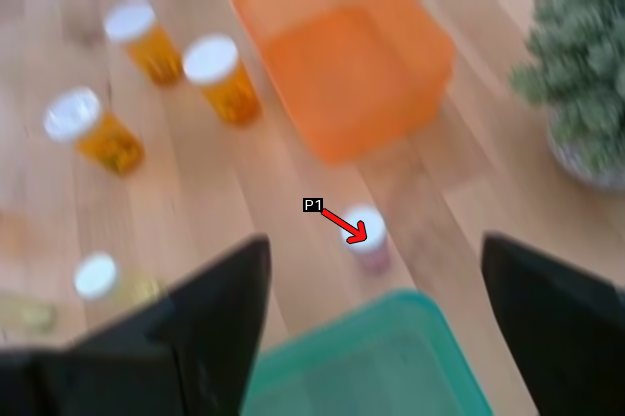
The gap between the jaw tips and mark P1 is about 0.14m.
